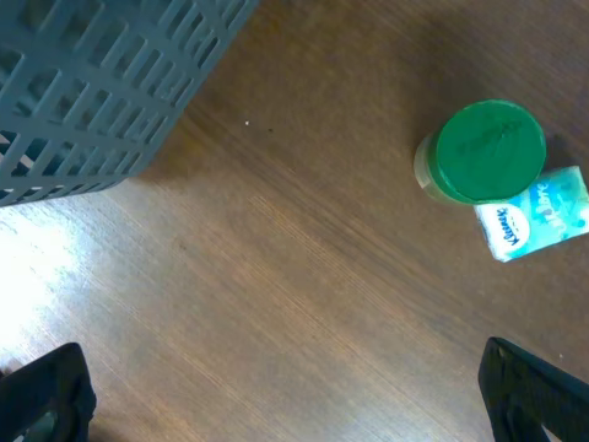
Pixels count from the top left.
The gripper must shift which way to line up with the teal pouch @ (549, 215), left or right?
right
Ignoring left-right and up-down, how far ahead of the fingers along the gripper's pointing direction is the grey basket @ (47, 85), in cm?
12.5 cm
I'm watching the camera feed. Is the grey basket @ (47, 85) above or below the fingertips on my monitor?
above
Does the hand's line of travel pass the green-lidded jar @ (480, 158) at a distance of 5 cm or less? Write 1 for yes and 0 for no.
0
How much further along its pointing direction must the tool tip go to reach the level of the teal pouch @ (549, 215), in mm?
199 mm
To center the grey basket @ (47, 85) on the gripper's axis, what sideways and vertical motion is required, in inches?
left 4.5 in, up 1.9 in
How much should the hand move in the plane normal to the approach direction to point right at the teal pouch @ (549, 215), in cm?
right 19.7 cm, down 5.4 cm
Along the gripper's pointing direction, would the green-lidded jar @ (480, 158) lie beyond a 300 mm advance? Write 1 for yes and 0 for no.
0
